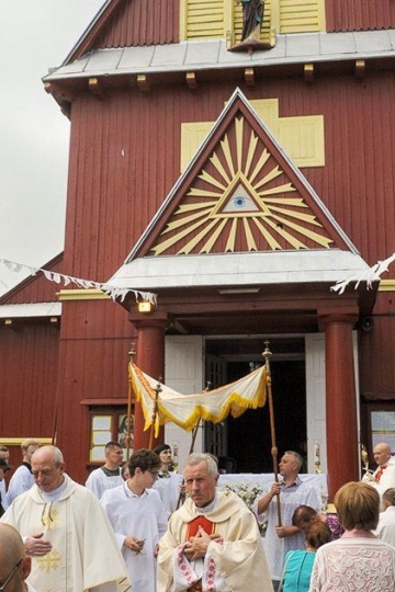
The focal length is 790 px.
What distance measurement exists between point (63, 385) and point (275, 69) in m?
7.95

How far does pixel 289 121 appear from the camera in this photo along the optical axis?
662 inches

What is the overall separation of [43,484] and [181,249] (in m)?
8.27

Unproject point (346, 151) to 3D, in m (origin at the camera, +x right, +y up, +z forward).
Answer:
(3.09, 3.00, 16.44)

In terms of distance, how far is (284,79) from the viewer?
55.8ft

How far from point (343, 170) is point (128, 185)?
4574 mm

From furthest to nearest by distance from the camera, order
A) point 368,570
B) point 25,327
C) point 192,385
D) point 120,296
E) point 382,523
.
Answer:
point 25,327, point 192,385, point 120,296, point 382,523, point 368,570

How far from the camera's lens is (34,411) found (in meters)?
18.2

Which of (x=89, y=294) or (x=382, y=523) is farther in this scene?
(x=89, y=294)

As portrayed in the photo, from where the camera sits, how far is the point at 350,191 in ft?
53.4

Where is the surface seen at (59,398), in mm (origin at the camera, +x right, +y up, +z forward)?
(-2814, -2102, 16378)

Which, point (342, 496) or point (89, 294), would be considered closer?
point (342, 496)

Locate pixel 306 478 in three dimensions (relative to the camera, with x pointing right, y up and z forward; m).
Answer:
(1.41, -2.35, 10.16)

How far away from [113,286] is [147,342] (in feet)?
3.89

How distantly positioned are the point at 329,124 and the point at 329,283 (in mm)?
5447

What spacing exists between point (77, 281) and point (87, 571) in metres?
8.60

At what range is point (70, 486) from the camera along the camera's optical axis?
18.7ft

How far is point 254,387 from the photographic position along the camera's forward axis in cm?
1104

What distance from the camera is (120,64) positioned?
1758cm

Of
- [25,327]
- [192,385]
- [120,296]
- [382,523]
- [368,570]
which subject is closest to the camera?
[368,570]

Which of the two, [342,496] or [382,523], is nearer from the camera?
[342,496]

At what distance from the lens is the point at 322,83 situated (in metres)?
16.8

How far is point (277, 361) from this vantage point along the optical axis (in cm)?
1823
